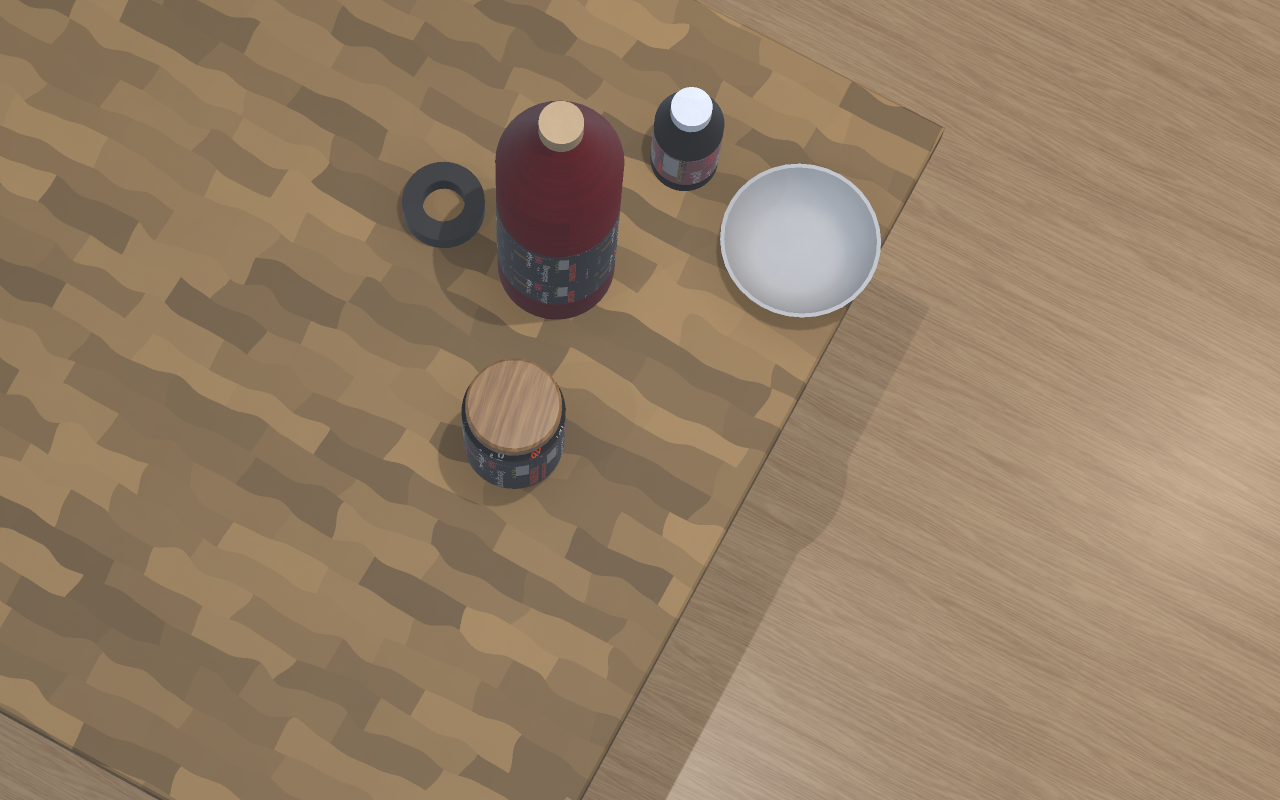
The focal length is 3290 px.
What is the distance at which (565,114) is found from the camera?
2167 mm

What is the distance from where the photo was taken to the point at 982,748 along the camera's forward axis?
3148 millimetres

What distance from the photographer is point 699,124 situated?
2.376m

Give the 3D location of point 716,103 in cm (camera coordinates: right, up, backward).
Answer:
(5.6, 21.7, -241.6)

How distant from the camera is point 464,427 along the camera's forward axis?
7.675ft

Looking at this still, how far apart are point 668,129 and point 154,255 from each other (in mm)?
397

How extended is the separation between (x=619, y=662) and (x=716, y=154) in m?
0.382

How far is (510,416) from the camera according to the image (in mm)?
2322

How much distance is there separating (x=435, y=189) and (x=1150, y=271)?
1.040 m

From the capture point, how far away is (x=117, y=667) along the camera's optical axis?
237.5 cm

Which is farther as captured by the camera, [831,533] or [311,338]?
[831,533]

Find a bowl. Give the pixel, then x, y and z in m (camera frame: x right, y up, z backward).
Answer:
(800, 240), at (0.120, 0.120, -2.473)

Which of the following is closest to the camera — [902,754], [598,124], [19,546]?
[598,124]

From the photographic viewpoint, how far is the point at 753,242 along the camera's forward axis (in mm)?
2470

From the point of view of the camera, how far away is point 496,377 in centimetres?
232.9

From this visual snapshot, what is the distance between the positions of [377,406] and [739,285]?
11.09 inches

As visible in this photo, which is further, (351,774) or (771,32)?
(771,32)

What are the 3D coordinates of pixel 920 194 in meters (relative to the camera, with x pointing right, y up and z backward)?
(0.280, 0.205, -3.290)
